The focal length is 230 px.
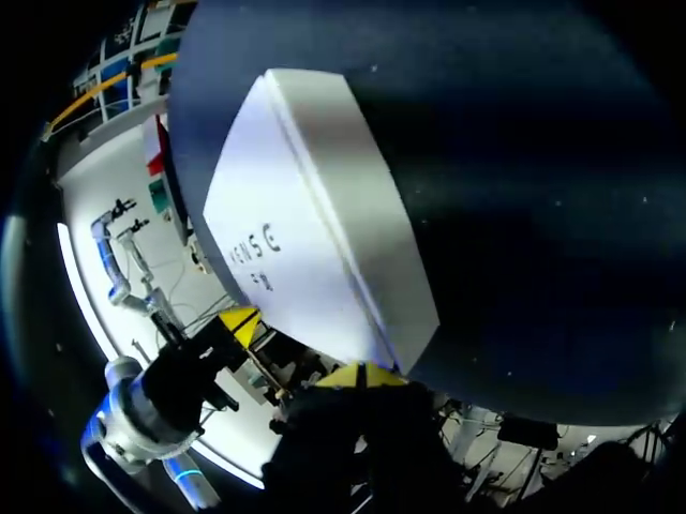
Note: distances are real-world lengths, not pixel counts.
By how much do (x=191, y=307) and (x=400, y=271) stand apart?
10.602ft

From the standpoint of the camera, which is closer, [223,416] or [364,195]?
[364,195]

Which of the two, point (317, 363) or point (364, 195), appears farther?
point (317, 363)

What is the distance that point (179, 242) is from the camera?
2.254 meters

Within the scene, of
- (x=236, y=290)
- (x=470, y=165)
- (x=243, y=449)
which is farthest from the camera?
(x=243, y=449)

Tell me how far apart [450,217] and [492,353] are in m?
0.080

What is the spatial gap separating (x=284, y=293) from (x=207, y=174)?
275 millimetres

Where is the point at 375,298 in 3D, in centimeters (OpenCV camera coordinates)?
(0.7, 0.9, 8.7)

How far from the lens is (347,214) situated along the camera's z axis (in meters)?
0.078

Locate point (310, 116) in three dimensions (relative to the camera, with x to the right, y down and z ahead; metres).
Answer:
(-0.018, -0.058, 0.065)

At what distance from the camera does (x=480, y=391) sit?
4.98 inches

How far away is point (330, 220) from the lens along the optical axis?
0.077 meters

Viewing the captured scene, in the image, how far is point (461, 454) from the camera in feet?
2.020

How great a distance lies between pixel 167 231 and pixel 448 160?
331.0 cm

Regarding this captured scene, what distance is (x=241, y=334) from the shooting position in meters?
0.199

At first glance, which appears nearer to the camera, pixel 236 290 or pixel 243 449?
pixel 236 290

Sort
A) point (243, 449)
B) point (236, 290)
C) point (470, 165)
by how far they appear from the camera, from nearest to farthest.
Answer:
point (470, 165), point (236, 290), point (243, 449)

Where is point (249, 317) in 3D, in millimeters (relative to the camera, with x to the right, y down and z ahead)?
(-111, 43, 206)

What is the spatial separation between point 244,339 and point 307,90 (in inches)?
8.56

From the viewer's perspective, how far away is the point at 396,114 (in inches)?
2.92

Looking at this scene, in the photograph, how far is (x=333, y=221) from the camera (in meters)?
0.077

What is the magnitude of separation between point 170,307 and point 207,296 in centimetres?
125.4

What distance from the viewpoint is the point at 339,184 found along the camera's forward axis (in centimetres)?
7.5
